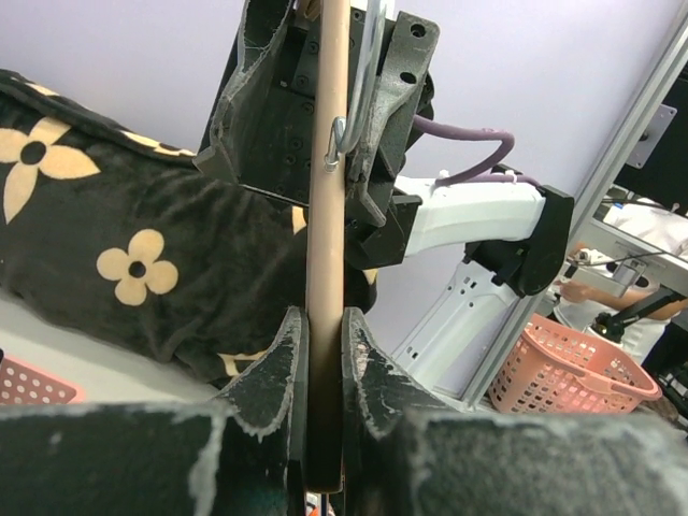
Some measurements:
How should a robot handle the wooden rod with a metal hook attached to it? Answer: Grip the rod firmly by the wood and keep the metal hook from snagging on anything nearby.
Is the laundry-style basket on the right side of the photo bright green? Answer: No, it's pinkish-orange
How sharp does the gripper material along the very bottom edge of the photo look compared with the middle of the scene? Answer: It looks blurry and out of focus, while the middle of the scene is sharper.
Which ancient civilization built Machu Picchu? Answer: The Inca
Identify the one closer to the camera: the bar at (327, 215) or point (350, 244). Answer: The bar at (327, 215), by the look of it.
